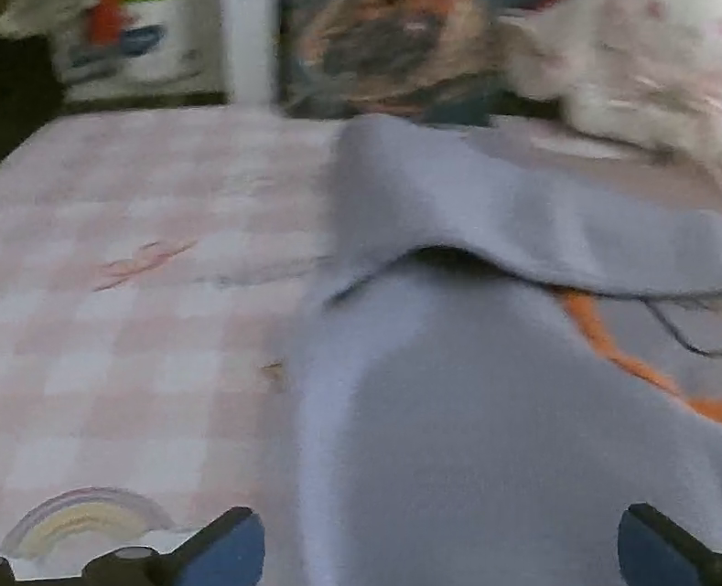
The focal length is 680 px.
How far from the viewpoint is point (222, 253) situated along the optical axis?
1.199 feet

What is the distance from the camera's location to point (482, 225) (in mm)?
341

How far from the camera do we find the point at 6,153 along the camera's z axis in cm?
49.2

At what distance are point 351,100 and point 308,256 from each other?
8.12 inches

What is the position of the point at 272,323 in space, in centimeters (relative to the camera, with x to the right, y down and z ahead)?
(-4.1, 1.4, 31.3)

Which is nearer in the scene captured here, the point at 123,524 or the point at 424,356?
the point at 123,524

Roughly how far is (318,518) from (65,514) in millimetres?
93

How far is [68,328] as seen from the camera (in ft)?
1.014

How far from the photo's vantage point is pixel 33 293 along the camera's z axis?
1.093ft

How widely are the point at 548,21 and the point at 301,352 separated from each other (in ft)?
1.258

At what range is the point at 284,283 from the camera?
34.0cm

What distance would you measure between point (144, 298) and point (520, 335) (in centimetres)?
18.2

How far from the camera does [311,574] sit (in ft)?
0.663

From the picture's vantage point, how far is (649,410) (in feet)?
0.789

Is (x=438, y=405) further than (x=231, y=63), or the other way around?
(x=231, y=63)

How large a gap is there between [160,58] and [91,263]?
1.038ft

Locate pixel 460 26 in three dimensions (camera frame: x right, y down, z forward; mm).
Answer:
(70, -202, 486)

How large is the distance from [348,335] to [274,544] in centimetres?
10.2

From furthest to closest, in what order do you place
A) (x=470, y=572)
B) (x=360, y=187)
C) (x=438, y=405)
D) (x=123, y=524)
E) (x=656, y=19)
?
1. (x=656, y=19)
2. (x=360, y=187)
3. (x=438, y=405)
4. (x=123, y=524)
5. (x=470, y=572)

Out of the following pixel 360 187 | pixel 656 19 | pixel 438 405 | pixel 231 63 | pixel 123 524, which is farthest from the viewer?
pixel 231 63

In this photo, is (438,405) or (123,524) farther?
(438,405)

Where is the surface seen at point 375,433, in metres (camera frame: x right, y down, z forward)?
(0.005, 0.052, 0.251)

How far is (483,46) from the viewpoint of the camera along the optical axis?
1.601ft
